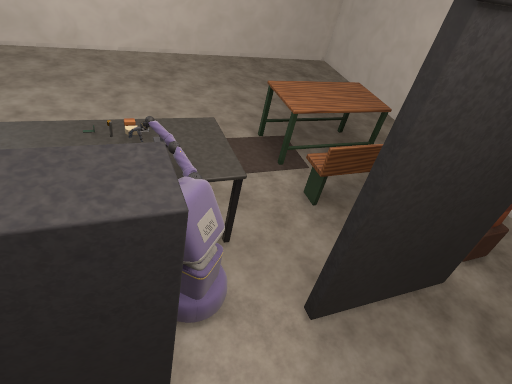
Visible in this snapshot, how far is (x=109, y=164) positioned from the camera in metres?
1.429

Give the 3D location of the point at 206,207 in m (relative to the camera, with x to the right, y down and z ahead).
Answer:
(-0.322, 0.101, 2.397)

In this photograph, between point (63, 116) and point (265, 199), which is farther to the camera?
point (63, 116)

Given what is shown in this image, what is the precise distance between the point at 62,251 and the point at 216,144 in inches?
79.30

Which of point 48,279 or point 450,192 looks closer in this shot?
point 48,279

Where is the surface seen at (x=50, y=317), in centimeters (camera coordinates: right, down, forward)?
(-79.8, 48.7, 143.0)

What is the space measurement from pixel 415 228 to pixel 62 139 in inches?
104.31

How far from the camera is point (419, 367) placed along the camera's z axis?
2.799m

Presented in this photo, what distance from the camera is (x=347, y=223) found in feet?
7.742

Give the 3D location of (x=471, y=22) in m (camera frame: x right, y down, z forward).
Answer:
(0.877, -0.690, 1.499)

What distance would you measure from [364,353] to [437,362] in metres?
0.597

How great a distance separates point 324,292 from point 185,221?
1.660 metres

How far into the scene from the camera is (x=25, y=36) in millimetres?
5538

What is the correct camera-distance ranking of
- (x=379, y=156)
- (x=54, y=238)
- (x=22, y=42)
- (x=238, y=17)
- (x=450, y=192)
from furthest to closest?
(x=238, y=17) → (x=22, y=42) → (x=450, y=192) → (x=379, y=156) → (x=54, y=238)

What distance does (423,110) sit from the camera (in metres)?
1.751

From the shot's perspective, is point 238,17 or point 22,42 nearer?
point 22,42

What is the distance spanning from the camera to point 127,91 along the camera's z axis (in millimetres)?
5158

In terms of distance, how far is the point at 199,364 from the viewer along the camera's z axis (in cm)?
249.9

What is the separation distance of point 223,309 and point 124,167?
1.758 m

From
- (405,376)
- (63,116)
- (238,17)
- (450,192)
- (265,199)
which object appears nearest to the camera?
(450,192)

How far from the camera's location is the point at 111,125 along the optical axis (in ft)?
9.369

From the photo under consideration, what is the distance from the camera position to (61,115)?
4.408m

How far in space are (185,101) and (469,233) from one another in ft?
12.867
